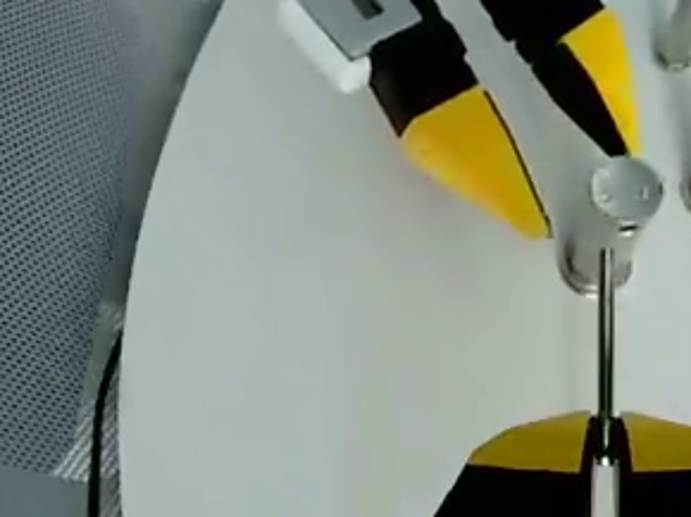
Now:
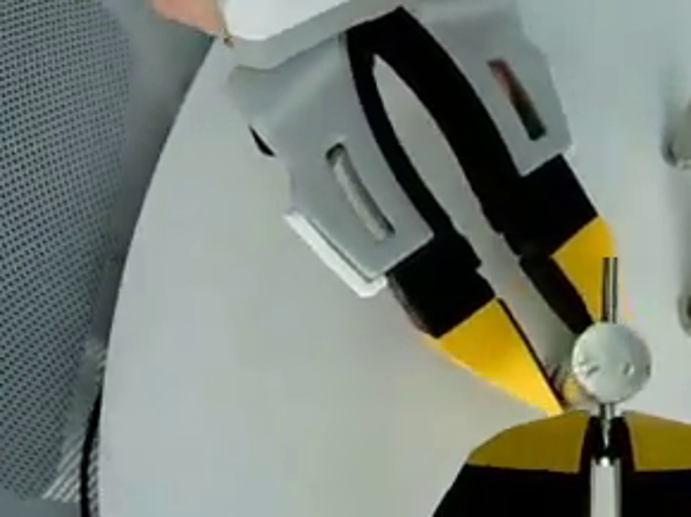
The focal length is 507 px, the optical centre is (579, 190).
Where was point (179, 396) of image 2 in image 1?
[199, 320]
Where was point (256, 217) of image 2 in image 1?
[272, 141]
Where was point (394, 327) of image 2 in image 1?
[412, 224]
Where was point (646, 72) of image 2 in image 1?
out of view
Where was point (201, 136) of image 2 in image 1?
[214, 79]
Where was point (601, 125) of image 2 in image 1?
hidden
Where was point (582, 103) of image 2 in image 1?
hidden
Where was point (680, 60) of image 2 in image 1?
out of view
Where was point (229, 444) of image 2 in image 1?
[250, 360]
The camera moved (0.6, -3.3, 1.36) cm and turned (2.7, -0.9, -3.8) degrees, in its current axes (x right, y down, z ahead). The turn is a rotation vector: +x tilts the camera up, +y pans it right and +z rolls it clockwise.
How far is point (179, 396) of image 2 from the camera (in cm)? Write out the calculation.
In image 1: (199, 320)
Lens distortion: too large to triangulate
Estimated depth ~ 14.2 cm
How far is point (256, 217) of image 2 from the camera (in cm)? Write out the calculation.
In image 1: (272, 141)
Lens distortion: too large to triangulate
Estimated depth ~ 18.3 cm
